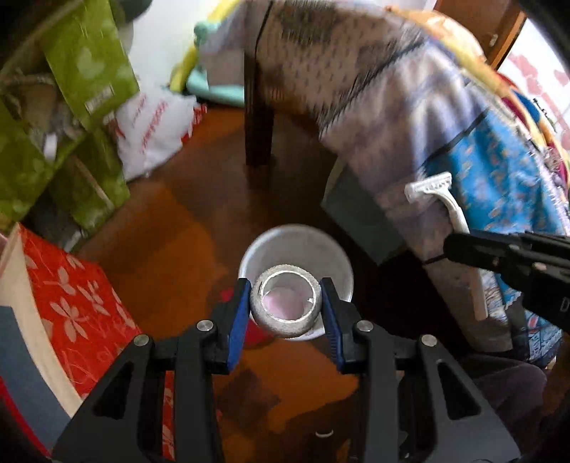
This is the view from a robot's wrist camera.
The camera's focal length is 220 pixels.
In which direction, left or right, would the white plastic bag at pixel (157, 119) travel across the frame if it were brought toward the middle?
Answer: Right.
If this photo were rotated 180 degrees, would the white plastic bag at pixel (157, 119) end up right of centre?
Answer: Yes.
